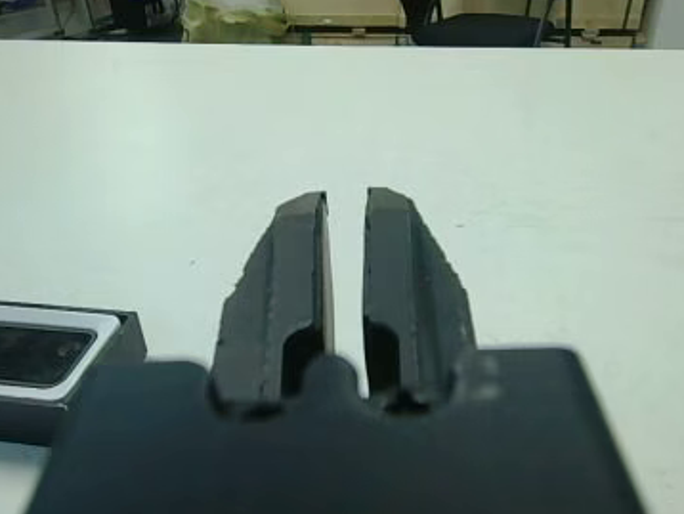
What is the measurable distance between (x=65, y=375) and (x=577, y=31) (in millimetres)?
2790

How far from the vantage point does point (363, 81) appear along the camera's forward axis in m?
0.545

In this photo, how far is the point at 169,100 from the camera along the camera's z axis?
51.3cm

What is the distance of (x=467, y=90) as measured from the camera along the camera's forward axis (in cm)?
50.2

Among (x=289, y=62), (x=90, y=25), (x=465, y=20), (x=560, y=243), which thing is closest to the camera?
(x=560, y=243)

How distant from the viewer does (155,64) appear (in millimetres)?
626

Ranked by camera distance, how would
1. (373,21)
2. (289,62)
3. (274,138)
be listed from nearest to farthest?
(274,138) < (289,62) < (373,21)

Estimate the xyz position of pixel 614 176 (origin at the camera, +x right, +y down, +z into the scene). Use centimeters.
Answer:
(17.0, -5.0, 35.0)

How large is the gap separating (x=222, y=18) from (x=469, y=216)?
238.7 cm

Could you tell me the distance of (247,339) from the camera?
0.080m

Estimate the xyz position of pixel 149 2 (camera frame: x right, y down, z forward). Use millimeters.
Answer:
(-1248, -1652, 3615)

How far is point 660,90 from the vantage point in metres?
0.477

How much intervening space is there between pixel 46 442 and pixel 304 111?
1.135ft

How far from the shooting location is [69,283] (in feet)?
0.913

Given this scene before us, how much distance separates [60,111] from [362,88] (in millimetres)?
270

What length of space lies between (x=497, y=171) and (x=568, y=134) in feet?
0.286

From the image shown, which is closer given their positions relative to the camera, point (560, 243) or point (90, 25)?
point (560, 243)

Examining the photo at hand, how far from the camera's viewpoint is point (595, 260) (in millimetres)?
276

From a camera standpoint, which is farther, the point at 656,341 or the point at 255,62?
the point at 255,62

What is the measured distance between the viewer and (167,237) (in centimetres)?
31.2

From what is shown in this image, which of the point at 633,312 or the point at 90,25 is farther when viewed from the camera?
the point at 90,25

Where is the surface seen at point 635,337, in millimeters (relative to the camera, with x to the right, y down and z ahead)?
(119, 32, 230)

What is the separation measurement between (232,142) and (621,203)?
0.269 meters
